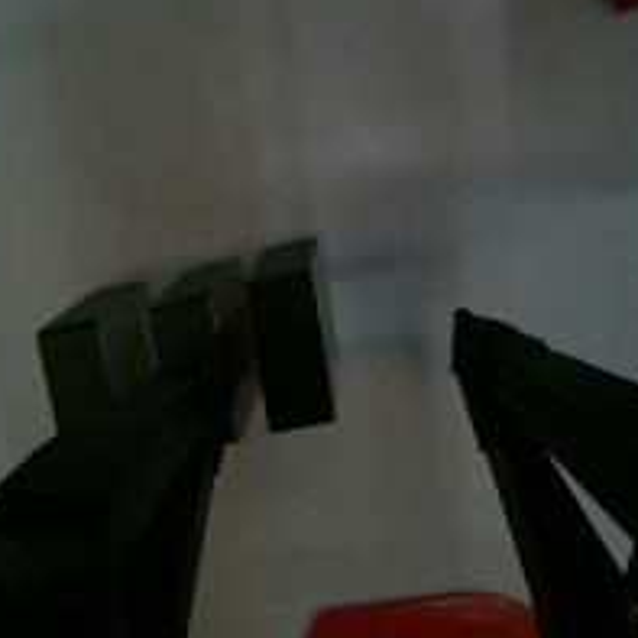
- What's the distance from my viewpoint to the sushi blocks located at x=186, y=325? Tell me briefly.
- The sushi blocks located at x=186, y=325 appears at a camera distance of 15.8 centimeters.
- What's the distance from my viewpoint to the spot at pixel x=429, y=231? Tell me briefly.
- The spot at pixel x=429, y=231 appears at a camera distance of 18.1 centimeters.
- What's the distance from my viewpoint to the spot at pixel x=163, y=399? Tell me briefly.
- The spot at pixel x=163, y=399 appears at a camera distance of 10.1 centimeters.
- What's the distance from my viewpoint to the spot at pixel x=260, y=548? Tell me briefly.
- The spot at pixel x=260, y=548 appears at a camera distance of 21.3 centimeters.
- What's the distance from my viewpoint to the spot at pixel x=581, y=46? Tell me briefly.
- The spot at pixel x=581, y=46 appears at a camera distance of 16.3 centimeters.
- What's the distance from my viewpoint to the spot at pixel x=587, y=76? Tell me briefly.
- The spot at pixel x=587, y=76 appears at a camera distance of 16.5 centimeters.
